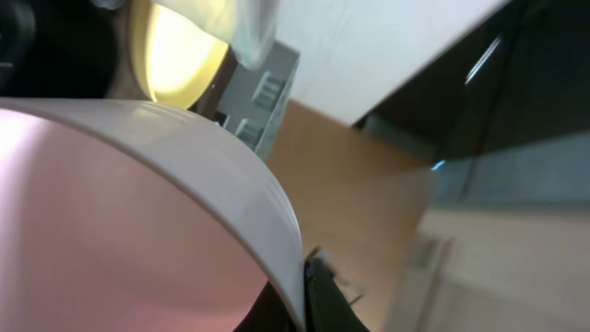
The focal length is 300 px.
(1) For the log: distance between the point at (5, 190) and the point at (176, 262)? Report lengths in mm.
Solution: roughly 67 mm
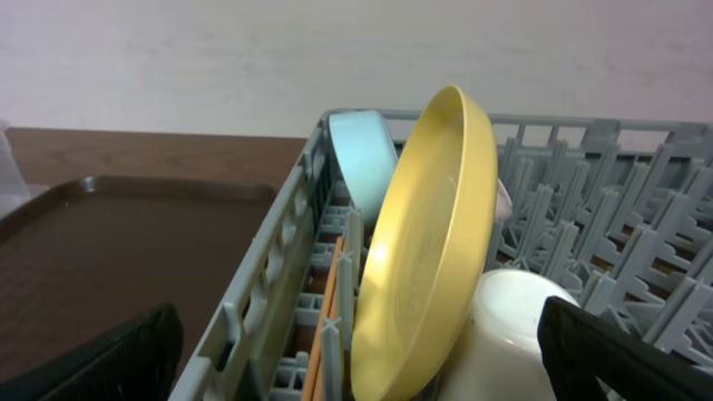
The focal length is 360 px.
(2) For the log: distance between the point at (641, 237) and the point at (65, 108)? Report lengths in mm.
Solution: roughly 839 mm
